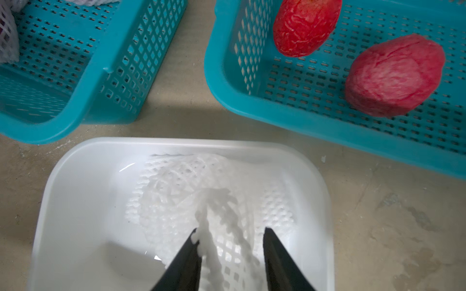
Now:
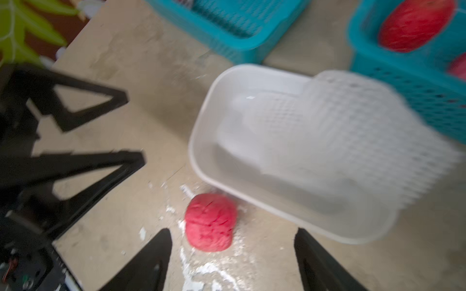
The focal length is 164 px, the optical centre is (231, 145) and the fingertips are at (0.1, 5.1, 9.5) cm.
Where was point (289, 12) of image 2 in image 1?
[112, 58]
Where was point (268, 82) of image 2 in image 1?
[140, 150]
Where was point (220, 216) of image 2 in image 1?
out of view
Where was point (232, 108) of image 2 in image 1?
[117, 187]
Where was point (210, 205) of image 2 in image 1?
out of view
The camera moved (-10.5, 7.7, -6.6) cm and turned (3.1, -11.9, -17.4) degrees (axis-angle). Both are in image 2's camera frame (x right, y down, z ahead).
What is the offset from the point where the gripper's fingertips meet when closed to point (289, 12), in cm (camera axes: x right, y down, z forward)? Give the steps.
Same point in image 1: (112, 58)
Lens distortion: small
Without the rotation = (112, 58) rotated by (-3.1, 11.9, 17.4) degrees = (185, 54)
Disparity in x = 185 - 289 = -104 px
Pixels from centre = 185 - 231 = -46 px
Depth = (focal length · move right - pixels from centre · move ahead) / disparity = (164 · (-10.5) - (-46) · (-6.6)) / (-104) = (-1722 - 303.6) / (-104) = -2025.6 / (-104) = 19.5 cm
Right of the camera ≈ 6.9 cm
Down from the camera ≈ -14.8 cm
From the fingertips = (right, down, depth) - fingertips = (6.9, -14.8, 19.5) - (0.1, 5.1, 9.5) = (6.8, -19.9, 10.0) cm
Between the fingers? no
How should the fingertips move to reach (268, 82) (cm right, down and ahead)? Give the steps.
Same point in image 1: (140, 150)
Lens distortion: small
Without the rotation = (140, 150) rotated by (-3.1, 11.9, 17.4) degrees = (181, 138)
Disparity in x = 181 - 268 = -87 px
Pixels from centre = 181 - 231 = -50 px
Depth = (focal length · move right - pixels from centre · move ahead) / disparity = (164 · (-10.5) - (-50) · (-6.6)) / (-87) = (-1722 - 330) / (-87) = -2052 / (-87) = 23.6 cm
Right of the camera ≈ 5.3 cm
Down from the camera ≈ -8.5 cm
From the fingertips = (right, down, depth) - fingertips = (5.3, -8.5, 23.6) - (0.1, 5.1, 9.5) = (5.2, -13.6, 14.1) cm
Between the fingers? no
